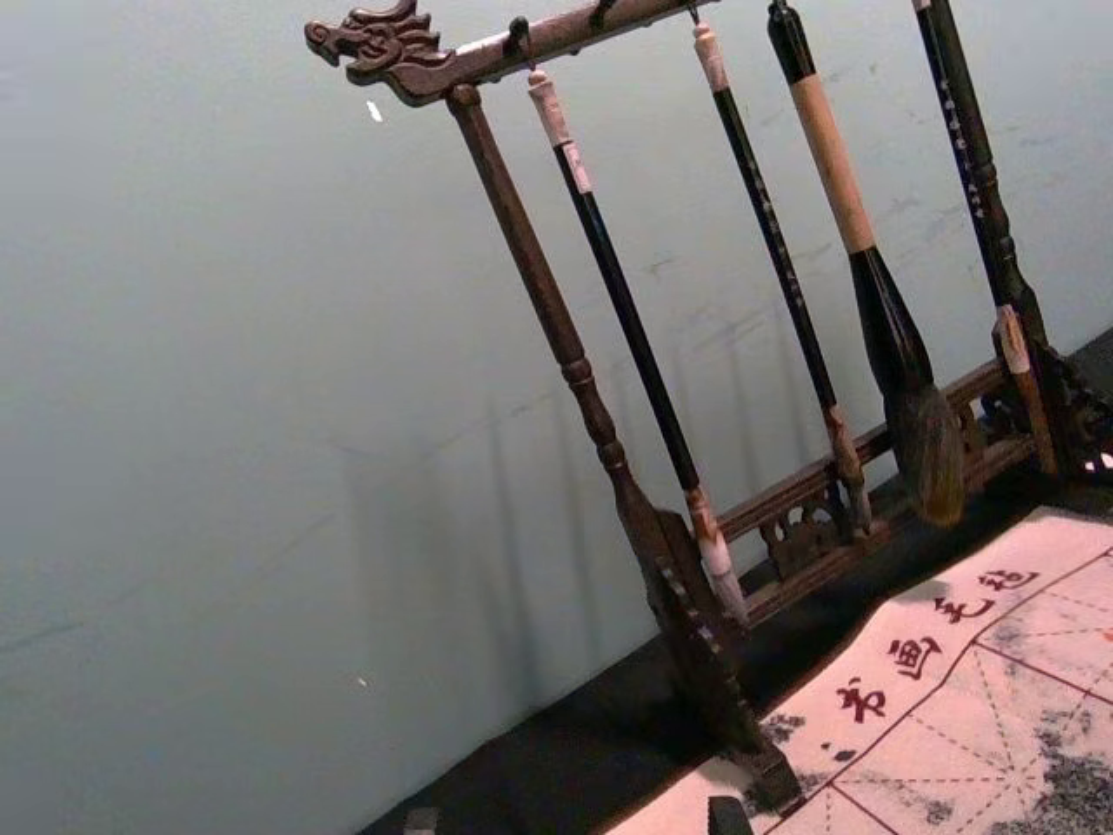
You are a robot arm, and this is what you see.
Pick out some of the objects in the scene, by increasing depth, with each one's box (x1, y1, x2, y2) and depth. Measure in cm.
- calligraphy practice sheet: [609, 510, 1113, 835], 28.9 cm
- calligraphy brush: [511, 17, 748, 625], 30.2 cm
- calligraphy brush: [769, 0, 965, 527], 31.5 cm
- wooden brush stand: [306, 0, 1113, 814], 32.6 cm
- calligraphy brush: [690, 7, 871, 531], 32.6 cm
- calligraphy brush: [913, 0, 1057, 473], 34.3 cm

